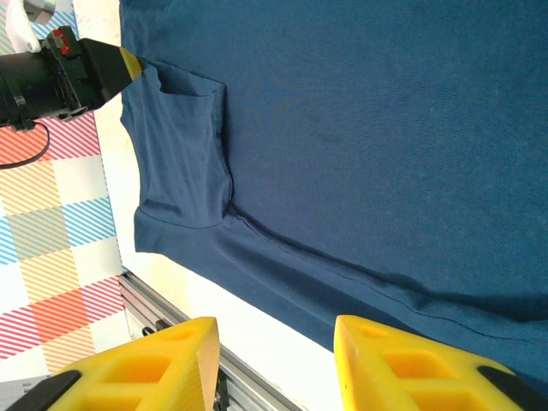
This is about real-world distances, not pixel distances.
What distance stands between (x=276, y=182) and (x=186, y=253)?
20.9cm

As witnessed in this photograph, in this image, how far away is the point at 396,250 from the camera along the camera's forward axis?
207 millimetres

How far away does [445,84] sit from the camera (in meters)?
0.166

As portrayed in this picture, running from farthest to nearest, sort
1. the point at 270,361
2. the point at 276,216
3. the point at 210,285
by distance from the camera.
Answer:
1. the point at 210,285
2. the point at 270,361
3. the point at 276,216

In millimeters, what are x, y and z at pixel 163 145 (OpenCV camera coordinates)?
(-130, -76, 412)

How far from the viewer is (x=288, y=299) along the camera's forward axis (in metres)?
0.286

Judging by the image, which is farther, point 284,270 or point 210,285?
point 210,285

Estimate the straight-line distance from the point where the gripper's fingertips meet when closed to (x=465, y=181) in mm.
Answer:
132

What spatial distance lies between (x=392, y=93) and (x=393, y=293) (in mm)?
121

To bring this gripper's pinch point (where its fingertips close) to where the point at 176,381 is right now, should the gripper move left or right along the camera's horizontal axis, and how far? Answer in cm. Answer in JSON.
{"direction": "left", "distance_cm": 1.8}

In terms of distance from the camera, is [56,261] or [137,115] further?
[56,261]

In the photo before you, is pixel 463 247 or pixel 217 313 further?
pixel 217 313

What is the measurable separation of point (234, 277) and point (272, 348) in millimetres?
81

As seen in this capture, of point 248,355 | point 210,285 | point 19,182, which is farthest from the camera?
point 19,182

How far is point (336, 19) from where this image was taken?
203 mm

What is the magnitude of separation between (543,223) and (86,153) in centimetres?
71.7

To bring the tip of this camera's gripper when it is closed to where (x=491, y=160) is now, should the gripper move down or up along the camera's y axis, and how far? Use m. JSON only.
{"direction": "up", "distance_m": 0.057}

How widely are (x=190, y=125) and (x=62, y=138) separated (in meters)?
0.419

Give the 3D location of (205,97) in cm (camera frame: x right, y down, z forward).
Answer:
(-6.2, -10.6, 32.4)

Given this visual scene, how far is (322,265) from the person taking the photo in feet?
0.838

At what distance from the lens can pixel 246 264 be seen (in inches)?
12.39

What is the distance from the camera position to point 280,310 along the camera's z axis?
0.309 m

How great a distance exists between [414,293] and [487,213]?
0.066 meters

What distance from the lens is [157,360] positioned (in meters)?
0.070

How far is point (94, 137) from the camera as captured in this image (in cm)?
66.9

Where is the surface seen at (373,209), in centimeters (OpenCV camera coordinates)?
(6.6, 0.2, 21.3)

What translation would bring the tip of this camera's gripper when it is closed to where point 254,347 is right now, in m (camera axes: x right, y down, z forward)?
(-0.018, 0.117, 0.269)
